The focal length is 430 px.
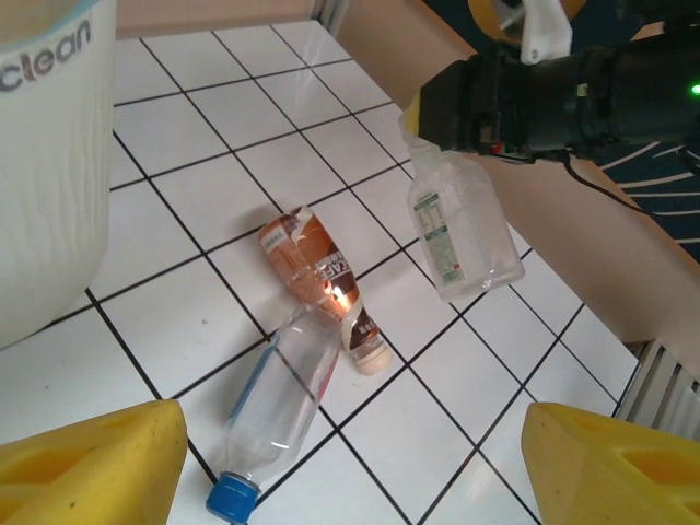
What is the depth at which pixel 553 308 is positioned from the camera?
21.85 inches

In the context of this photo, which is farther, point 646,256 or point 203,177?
point 646,256

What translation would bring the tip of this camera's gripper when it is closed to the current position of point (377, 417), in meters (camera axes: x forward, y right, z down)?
(0.293, 0.025, 0.102)

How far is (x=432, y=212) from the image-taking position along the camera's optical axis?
341mm

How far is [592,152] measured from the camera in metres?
0.264

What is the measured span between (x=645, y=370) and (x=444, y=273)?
0.402 m

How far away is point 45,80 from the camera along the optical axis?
0.171 meters

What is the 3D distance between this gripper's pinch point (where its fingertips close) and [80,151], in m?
0.216

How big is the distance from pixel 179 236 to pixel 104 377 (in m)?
0.142

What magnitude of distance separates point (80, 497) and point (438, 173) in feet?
1.022

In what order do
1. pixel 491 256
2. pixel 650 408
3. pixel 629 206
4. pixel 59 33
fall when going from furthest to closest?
pixel 629 206, pixel 650 408, pixel 491 256, pixel 59 33

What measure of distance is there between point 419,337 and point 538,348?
163mm

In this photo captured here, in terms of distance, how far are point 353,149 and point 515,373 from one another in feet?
1.107

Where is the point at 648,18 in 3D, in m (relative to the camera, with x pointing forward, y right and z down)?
(0.214, 0.150, -0.123)

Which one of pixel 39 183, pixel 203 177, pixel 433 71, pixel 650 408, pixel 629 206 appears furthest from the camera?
pixel 433 71

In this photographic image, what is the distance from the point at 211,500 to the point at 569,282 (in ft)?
1.894

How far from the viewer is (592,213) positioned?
0.592 metres

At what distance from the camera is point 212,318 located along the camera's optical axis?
377 mm

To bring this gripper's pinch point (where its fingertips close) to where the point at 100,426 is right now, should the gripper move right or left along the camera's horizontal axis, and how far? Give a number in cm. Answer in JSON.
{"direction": "left", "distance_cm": 4.6}

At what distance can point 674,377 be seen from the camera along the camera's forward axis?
0.579m

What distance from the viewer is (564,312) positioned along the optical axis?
22.04 inches

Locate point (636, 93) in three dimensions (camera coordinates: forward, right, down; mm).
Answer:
(225, 152, -90)

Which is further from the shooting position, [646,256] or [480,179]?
[646,256]

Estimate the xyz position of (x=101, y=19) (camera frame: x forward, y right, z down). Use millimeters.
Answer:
(185, -107, -106)

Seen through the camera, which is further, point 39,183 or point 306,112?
point 306,112

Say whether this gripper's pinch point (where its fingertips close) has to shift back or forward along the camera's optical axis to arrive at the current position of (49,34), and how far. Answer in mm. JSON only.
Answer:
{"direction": "forward", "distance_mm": 60}

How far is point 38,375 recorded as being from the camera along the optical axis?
306 mm
